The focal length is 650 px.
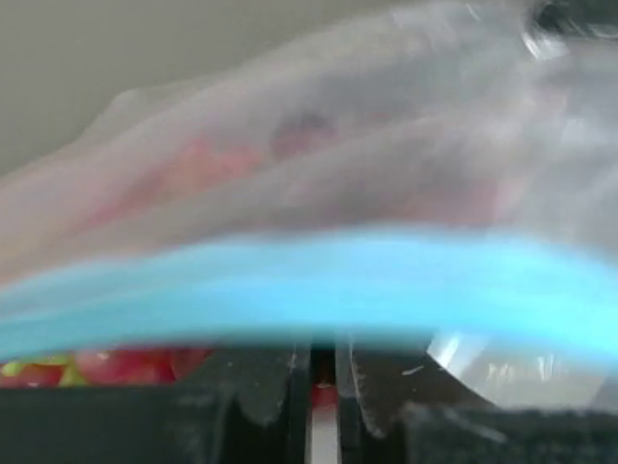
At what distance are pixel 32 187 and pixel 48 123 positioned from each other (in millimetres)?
32

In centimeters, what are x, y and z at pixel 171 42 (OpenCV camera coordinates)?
(-6.5, -8.9, 30.0)

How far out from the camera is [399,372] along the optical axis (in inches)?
3.34

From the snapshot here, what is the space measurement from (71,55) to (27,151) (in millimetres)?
50

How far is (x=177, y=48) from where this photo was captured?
0.30 meters

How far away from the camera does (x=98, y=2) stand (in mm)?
297

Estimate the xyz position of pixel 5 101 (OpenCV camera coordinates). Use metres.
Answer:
(-0.130, -0.056, 0.274)

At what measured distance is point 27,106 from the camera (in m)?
0.28

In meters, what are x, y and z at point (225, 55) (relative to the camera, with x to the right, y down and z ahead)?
(-0.040, -0.084, 0.305)

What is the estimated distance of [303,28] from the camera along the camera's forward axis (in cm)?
31.9

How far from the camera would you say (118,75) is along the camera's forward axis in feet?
0.95

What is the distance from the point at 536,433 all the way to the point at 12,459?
0.087 feet

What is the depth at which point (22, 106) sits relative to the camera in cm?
27.5

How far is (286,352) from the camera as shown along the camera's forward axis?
93mm

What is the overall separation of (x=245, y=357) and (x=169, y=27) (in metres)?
0.25

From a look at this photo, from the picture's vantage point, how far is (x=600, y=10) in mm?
210

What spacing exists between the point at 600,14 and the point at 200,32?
0.18 meters

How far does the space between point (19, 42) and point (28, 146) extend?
0.05 m
